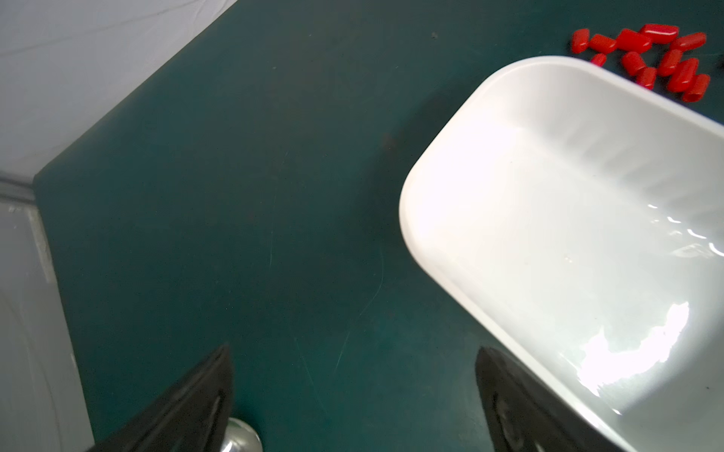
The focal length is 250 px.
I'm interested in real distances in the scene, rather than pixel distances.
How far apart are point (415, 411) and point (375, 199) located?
16.7 cm

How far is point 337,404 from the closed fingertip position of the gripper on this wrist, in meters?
0.151

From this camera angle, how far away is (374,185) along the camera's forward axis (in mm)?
243

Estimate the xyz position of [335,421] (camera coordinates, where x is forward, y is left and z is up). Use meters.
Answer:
(0.210, 0.020, -0.156)

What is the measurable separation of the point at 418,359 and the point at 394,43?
0.291 m

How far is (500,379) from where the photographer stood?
0.267ft

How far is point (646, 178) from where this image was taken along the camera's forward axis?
0.174m

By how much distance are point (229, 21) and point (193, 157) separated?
0.181 meters

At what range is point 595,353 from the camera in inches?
7.10

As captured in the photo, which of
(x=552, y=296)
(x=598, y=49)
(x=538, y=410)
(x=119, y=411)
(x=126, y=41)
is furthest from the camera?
(x=126, y=41)

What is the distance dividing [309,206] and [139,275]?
0.687 ft

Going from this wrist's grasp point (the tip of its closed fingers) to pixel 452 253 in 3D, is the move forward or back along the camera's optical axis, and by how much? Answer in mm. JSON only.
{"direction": "forward", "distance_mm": 119}

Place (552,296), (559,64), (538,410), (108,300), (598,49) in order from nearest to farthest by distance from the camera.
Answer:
(538,410) < (559,64) < (552,296) < (598,49) < (108,300)

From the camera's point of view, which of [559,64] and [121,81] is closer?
[559,64]

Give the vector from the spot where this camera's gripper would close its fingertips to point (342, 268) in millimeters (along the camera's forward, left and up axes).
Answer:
(139, 15, 9)

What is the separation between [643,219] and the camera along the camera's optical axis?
190 millimetres

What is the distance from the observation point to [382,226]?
0.234 metres

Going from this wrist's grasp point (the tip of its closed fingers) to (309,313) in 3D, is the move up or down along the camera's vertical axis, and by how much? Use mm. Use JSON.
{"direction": "down", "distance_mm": 29}

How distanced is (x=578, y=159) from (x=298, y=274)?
0.252m

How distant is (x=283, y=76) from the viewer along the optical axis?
0.295 meters

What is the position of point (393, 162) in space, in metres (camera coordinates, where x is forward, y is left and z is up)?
(0.244, -0.034, 0.052)

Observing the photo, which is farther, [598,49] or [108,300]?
[108,300]

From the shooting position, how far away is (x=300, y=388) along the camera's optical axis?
0.221m

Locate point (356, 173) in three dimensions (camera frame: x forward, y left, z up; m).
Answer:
(0.250, 0.002, 0.043)

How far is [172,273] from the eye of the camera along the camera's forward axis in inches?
10.78

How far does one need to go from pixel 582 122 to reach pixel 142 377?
44.4 cm

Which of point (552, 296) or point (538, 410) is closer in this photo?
point (538, 410)
